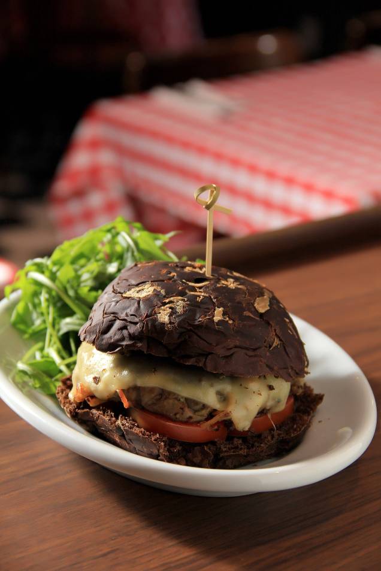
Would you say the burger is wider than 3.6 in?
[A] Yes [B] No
[A]

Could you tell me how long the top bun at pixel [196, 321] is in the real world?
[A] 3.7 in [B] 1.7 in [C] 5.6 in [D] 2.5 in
[A]

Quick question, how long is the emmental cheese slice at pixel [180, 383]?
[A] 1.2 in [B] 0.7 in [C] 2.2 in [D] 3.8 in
[D]

